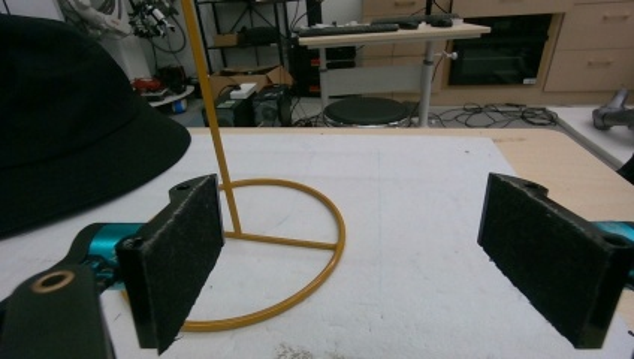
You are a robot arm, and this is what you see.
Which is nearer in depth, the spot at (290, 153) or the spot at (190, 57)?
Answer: the spot at (290, 153)
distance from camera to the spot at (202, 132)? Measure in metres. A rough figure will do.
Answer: 0.45 metres
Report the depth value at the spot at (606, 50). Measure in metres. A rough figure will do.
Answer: 2.12 metres
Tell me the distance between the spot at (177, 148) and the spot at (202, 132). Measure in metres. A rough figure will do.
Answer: 0.08 metres
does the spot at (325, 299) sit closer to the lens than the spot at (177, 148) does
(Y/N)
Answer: Y
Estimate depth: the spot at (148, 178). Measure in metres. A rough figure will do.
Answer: 0.32 metres
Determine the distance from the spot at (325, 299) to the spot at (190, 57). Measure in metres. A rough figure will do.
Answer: 3.31 metres
